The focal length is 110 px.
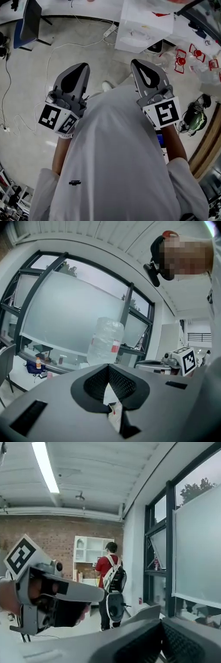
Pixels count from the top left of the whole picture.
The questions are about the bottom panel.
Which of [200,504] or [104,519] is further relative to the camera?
[104,519]

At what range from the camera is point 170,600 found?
52.25 inches

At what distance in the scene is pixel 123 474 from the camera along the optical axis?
2004 mm

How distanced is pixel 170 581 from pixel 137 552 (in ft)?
3.645

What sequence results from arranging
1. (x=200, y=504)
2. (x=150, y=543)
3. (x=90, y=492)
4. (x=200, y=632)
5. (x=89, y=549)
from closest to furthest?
(x=200, y=632) < (x=200, y=504) < (x=150, y=543) < (x=90, y=492) < (x=89, y=549)

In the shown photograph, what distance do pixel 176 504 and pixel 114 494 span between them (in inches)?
63.26

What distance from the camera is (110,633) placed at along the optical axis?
0.253 ft

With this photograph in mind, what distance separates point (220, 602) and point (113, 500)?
3.030 meters

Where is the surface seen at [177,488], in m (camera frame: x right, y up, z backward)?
(0.946, 1.038, -1.435)

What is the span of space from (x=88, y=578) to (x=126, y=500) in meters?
2.170

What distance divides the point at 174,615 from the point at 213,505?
60.45 inches

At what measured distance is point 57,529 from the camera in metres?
3.236

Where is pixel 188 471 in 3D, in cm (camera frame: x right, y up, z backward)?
(94.2, 119.7, -114.4)

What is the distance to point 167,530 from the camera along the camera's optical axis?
1471 millimetres

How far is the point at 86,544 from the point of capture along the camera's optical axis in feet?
10.017

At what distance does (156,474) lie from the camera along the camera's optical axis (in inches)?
59.44

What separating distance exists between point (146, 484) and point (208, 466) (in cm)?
109.5

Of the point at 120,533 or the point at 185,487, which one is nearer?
the point at 185,487

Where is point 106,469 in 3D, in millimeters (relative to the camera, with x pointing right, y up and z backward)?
(-188, 1490, -1939)

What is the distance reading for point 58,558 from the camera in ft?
10.403

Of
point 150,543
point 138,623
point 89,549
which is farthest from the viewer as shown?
point 89,549

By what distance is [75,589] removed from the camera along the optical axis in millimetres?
188

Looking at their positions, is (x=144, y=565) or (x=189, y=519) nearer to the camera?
(x=189, y=519)
